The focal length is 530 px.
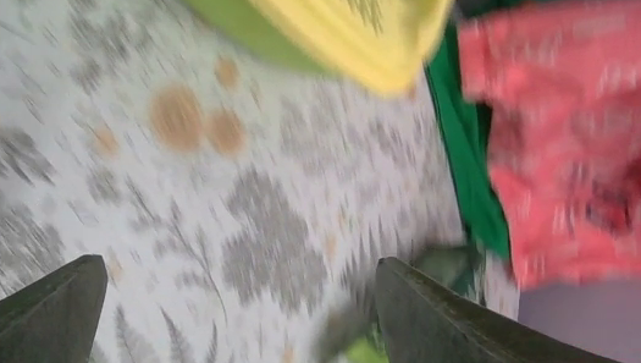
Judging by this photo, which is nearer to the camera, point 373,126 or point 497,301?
point 373,126

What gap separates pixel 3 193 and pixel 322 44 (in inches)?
6.58

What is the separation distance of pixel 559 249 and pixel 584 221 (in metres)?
0.052

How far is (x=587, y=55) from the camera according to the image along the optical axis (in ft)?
1.833

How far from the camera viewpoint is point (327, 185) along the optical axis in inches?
16.68

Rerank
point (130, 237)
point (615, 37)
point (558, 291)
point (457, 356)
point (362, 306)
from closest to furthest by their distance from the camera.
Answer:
point (457, 356)
point (130, 237)
point (362, 306)
point (615, 37)
point (558, 291)

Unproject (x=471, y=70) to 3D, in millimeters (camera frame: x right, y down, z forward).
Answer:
(162, -121, 602)

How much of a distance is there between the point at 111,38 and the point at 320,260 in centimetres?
22.8

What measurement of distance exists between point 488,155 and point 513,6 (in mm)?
186

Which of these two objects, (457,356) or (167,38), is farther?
(167,38)

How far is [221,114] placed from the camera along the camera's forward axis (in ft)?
1.071

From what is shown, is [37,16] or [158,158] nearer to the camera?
[37,16]

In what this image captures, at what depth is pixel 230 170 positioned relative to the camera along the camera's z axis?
1.086 ft

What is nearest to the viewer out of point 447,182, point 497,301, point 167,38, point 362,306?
point 167,38

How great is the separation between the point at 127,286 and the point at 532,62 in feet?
1.581

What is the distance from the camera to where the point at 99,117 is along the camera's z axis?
25.3 cm

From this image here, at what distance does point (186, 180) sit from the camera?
0.300 m

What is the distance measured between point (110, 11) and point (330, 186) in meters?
0.221

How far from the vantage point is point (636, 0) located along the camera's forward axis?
1.798 feet

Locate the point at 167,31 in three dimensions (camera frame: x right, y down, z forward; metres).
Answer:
(-0.088, -0.086, 0.294)

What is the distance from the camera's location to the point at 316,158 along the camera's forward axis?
1.352 ft

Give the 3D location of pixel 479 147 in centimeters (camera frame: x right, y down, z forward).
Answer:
(18.9, -4.1, 66.8)

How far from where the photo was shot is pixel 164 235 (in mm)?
285
